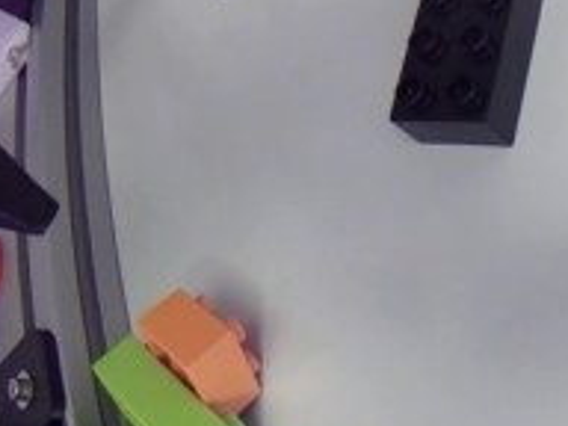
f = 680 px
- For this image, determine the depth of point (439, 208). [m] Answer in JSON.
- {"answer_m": 0.193}
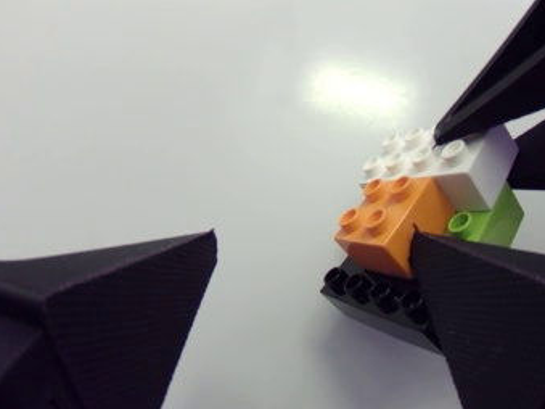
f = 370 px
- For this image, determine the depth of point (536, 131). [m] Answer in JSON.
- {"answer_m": 0.114}
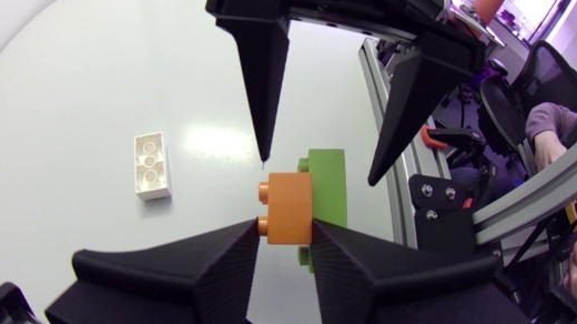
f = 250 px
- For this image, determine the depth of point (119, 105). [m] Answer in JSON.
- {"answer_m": 0.259}
